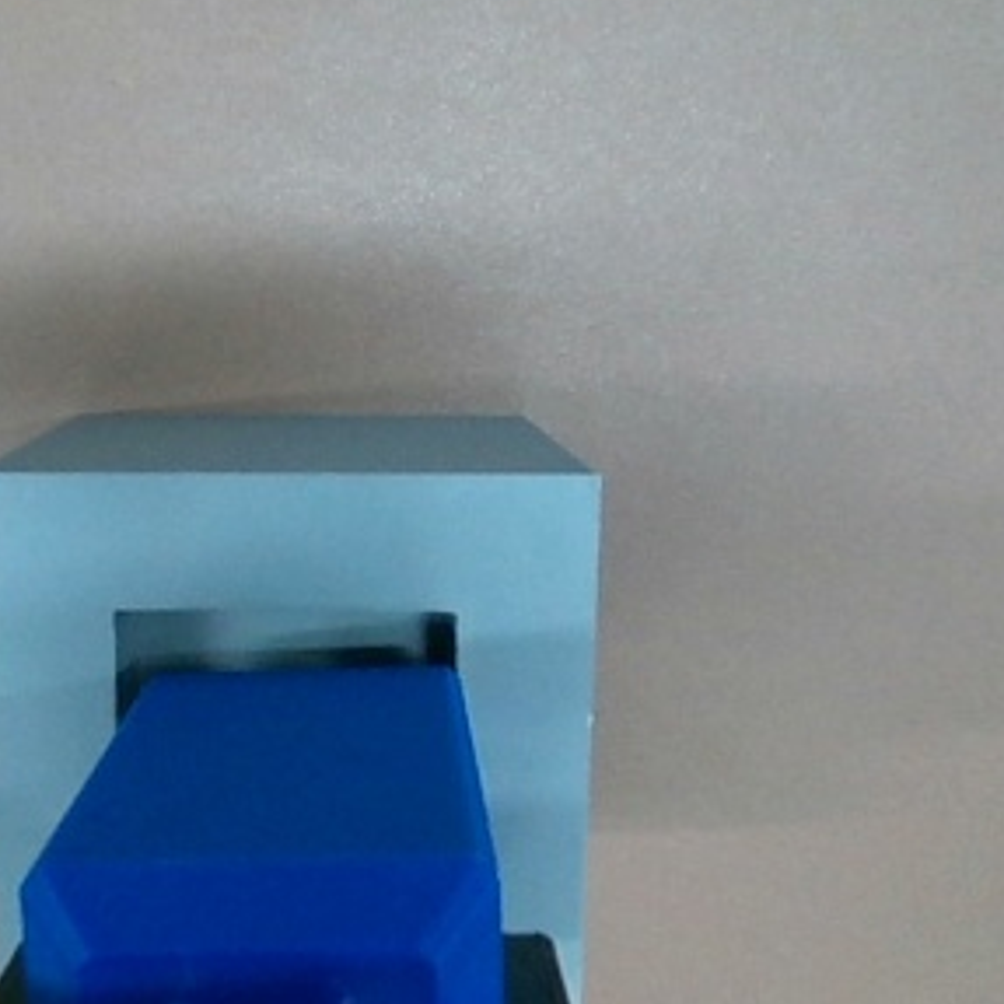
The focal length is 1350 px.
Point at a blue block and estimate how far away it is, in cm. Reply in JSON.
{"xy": [260, 904], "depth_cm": 12.9}
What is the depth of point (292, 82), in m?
0.256
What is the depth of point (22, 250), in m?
0.260
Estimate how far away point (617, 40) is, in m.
0.257
